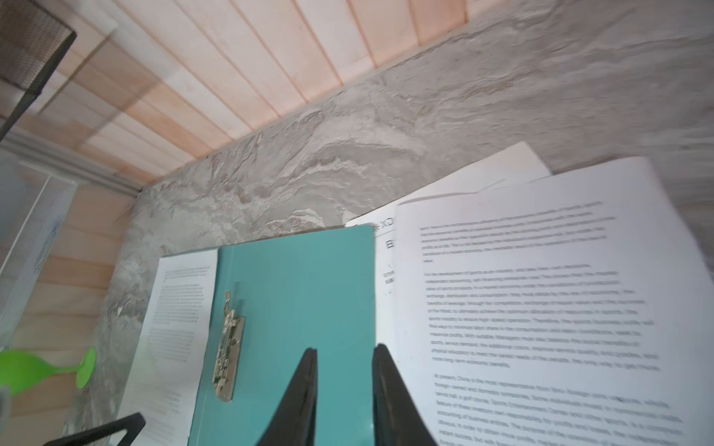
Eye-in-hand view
| finger-to-smooth teal folder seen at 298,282 gap | 24.3 centimeters |
| the paper seen at 554,290 left/right from fingers | 17.6 centimeters right |
| the metal clip offset from gripper (L/R) | 14.7 centimeters left |
| forward reach from the jaw tips to the paper seen at 554,290 | 9.2 centimeters |
